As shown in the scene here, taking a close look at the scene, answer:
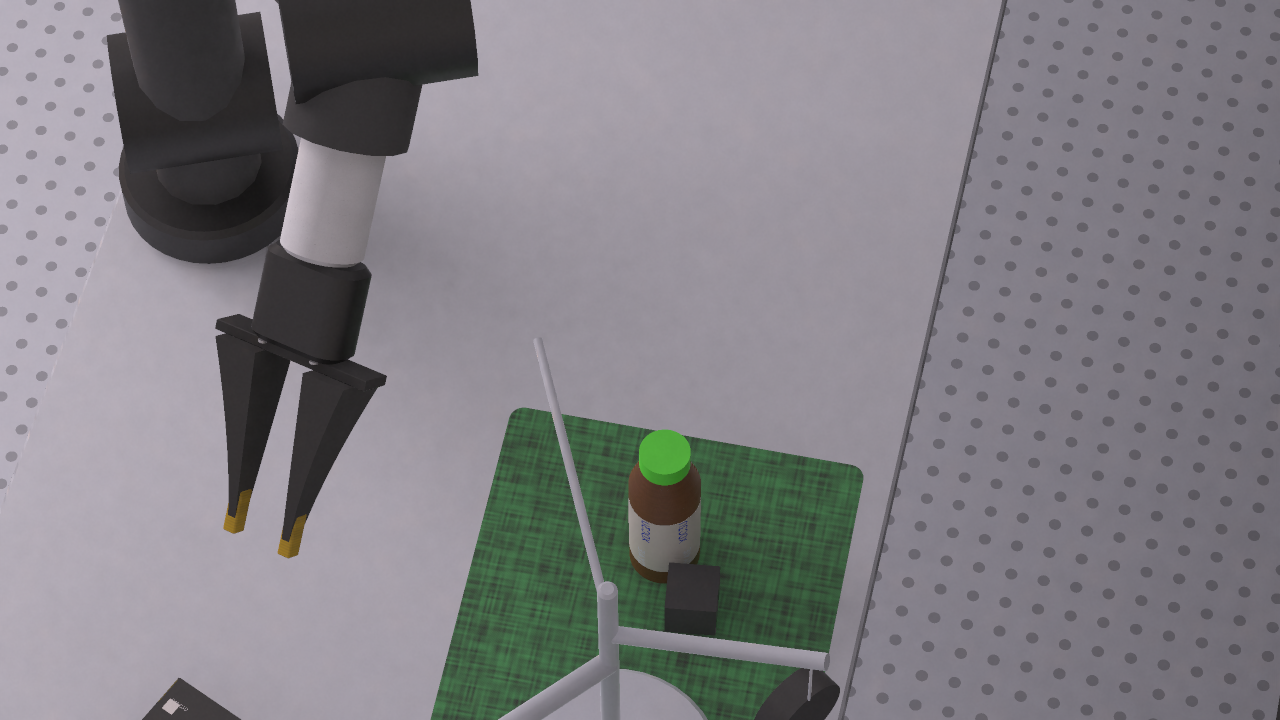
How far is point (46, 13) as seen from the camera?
3137mm

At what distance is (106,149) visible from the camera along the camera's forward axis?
10.041 feet

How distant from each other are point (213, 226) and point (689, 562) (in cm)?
37.8

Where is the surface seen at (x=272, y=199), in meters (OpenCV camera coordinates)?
(-0.233, -0.102, 2.262)

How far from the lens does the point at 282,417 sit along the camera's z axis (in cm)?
221.9

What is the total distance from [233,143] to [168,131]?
42 mm

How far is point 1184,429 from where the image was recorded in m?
2.91

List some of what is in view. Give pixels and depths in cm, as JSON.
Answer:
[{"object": "bottle", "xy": [664, 506], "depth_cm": 207.9}]

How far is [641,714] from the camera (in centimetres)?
209.5

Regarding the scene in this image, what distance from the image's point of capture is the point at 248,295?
2266 mm

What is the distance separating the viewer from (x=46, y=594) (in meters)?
2.15

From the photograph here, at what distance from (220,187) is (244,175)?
18 mm

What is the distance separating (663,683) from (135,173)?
48.6cm

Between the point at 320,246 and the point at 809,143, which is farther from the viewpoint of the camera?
the point at 809,143

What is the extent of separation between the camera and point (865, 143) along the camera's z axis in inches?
91.52

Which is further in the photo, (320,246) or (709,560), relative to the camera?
(709,560)

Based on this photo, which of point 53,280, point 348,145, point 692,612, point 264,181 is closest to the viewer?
point 348,145

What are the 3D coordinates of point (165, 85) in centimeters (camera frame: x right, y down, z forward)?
(-28.4, -16.4, 213.1)
